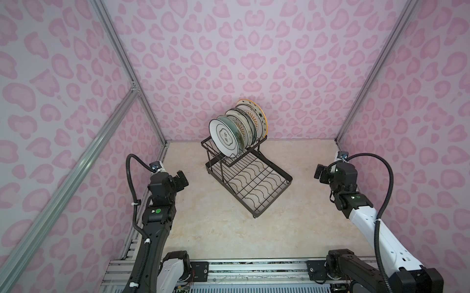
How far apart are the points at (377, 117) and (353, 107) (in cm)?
16.5
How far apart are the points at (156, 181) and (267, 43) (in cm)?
75.8
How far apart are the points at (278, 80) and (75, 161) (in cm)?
93.1
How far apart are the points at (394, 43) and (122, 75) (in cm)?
122.8
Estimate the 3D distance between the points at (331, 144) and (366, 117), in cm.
26.7
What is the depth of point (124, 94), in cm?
88.3
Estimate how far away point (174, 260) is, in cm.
63.3
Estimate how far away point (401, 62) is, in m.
0.782
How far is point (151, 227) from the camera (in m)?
0.507
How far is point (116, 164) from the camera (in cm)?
83.9
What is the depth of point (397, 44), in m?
0.788
